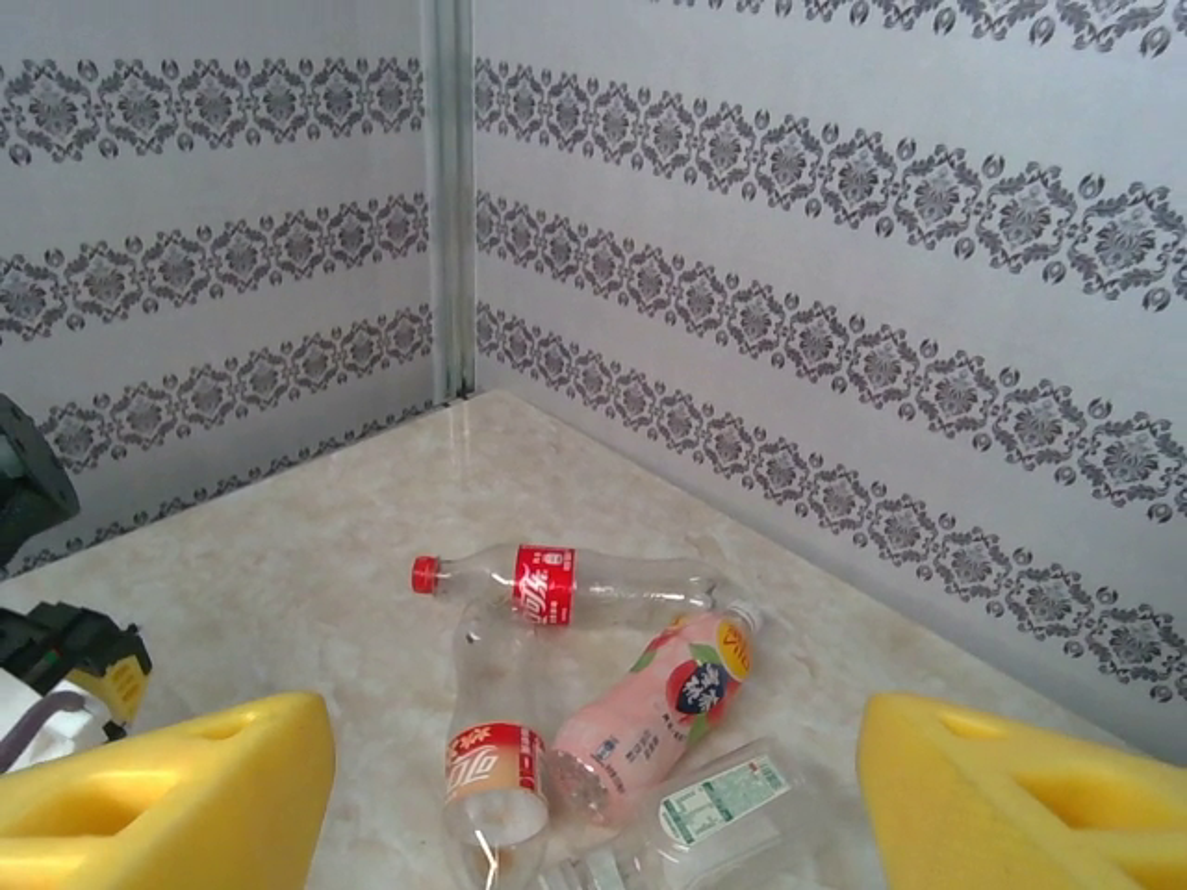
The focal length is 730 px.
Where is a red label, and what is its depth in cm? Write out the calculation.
Pixel: (546, 570)
Edge pixels: (542, 621), (547, 547)
Size in pixels = √((547 − 542)² + (621 − 547)²) = 74 px
Actual size ≈ 5.7 cm
Distance = focal length × actual size / size in pixels = 730 × 5.7 / 74 = 56.2 cm
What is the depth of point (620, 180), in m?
0.692
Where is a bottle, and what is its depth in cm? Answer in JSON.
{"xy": [620, 746], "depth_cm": 43.5}
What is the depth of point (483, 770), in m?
0.419
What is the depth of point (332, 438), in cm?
86.7
